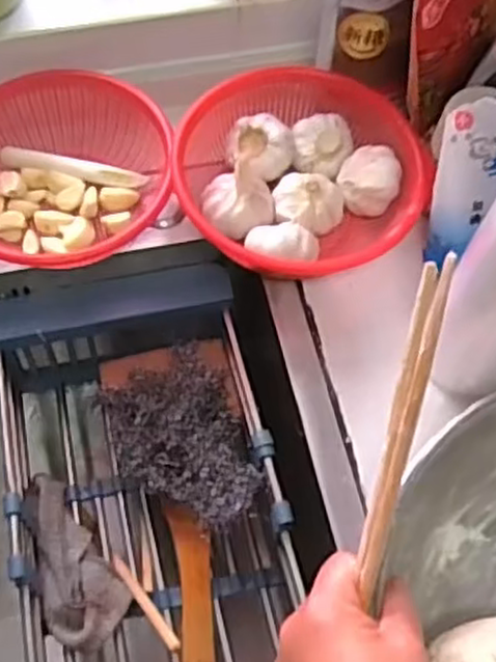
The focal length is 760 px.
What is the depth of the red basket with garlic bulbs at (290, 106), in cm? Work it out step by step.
Opposite edges: (172, 176), (432, 174)
Real span ≈ 19.0 cm
Span in pixels = √((432 - 172)² + (176 - 174)²) = 260 px
Depth = focal length · real span / span in pixels = 760 · 19.0 / 260 = 55.5 cm
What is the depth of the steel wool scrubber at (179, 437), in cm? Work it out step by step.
Opposite edges: (144, 369), (217, 531)
Real span ≈ 13.0 cm
Span in pixels = √((217 - 144)² + (531 - 369)²) = 178 px
Depth = focal length · real span / span in pixels = 760 · 13.0 / 178 = 55.5 cm
